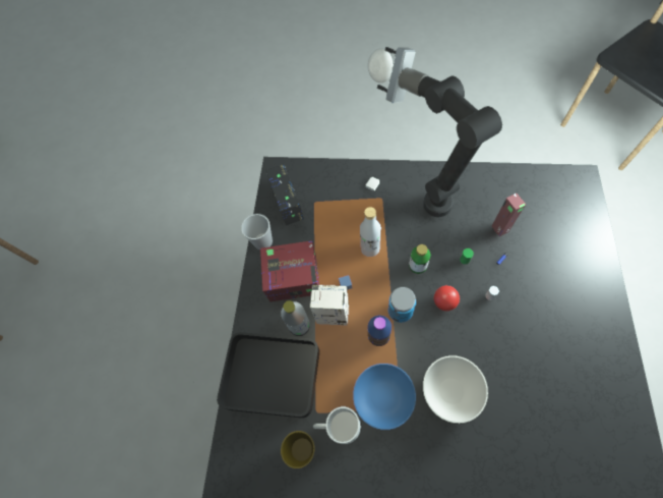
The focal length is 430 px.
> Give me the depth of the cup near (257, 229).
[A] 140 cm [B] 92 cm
[A]
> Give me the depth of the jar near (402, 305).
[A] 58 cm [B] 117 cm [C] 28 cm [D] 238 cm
[B]
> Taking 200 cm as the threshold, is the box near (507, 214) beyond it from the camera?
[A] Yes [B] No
[B]
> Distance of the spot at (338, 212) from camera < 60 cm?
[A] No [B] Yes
[A]
